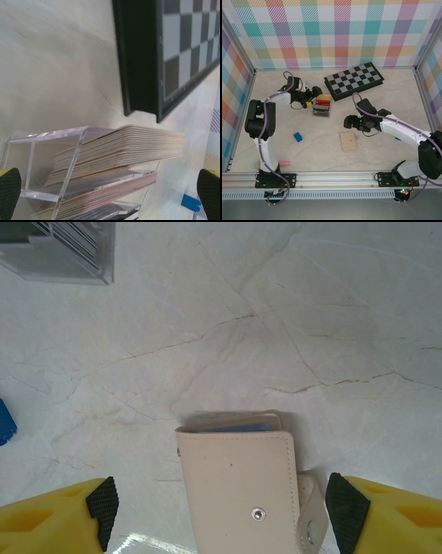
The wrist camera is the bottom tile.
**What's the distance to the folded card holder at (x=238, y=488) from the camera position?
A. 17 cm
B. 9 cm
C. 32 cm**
A

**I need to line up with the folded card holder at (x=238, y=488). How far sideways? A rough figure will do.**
1 cm to the right

